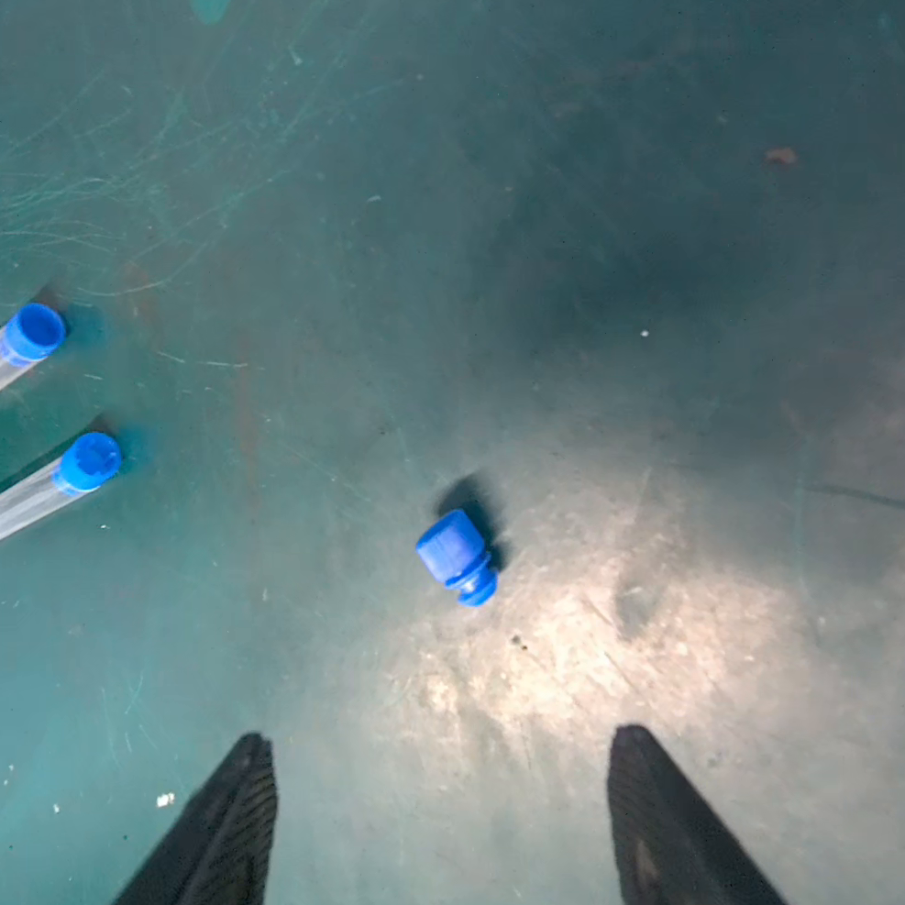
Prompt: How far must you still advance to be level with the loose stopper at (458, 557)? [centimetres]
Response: 5.9 cm

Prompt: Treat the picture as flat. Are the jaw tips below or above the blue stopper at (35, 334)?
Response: below

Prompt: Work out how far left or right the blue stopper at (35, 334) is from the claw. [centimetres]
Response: 13.4 cm left

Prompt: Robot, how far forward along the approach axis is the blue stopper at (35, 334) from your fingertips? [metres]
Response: 0.135 m

